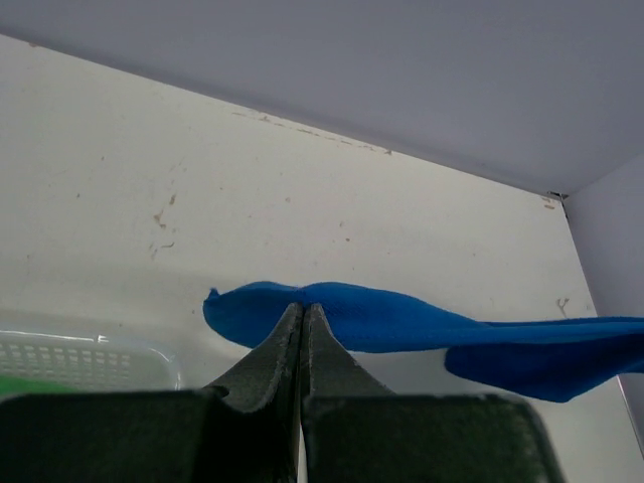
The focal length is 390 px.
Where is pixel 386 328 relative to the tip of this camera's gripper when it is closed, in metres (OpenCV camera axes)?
(0.032, 0.009, 0.010)

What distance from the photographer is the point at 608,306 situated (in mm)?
793

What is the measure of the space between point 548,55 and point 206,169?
0.525 meters

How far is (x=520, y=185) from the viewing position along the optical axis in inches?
34.01

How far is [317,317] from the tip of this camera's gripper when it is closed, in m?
0.023

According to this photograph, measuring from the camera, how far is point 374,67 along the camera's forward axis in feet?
1.924

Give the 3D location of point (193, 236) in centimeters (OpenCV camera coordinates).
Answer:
(-17.5, -1.0, 50.7)

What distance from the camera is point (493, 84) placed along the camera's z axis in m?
0.615

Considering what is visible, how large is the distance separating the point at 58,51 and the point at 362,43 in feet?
1.418

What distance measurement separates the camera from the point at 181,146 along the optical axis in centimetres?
55.8

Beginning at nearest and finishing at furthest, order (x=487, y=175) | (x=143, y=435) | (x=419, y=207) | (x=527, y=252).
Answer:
(x=143, y=435), (x=419, y=207), (x=527, y=252), (x=487, y=175)

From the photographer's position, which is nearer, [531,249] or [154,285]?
[154,285]

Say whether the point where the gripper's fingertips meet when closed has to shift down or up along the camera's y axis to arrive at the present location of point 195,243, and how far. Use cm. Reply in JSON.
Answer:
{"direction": "up", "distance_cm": 2.7}

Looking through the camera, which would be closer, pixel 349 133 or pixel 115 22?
pixel 115 22

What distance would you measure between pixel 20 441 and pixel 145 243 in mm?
491

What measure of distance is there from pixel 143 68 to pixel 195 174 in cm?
19.2

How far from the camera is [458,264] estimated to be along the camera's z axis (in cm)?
66.8

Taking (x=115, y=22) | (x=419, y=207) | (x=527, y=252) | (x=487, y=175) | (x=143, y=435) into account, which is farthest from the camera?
(x=487, y=175)

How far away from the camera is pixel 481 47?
55.7 cm

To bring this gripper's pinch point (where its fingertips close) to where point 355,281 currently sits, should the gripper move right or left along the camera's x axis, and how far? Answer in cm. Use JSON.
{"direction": "right", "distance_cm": 4.8}

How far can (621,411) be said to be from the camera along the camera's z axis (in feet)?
2.196

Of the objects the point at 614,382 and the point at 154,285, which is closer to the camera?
the point at 154,285

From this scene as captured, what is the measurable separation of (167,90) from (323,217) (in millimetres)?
306

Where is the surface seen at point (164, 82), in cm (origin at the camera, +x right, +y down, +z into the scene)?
(-25.4, -25.2, 60.2)

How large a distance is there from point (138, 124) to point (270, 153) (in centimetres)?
19.0

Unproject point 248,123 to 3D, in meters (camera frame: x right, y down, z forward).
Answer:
(-0.128, -0.193, 0.623)

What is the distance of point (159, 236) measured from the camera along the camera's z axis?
489 mm
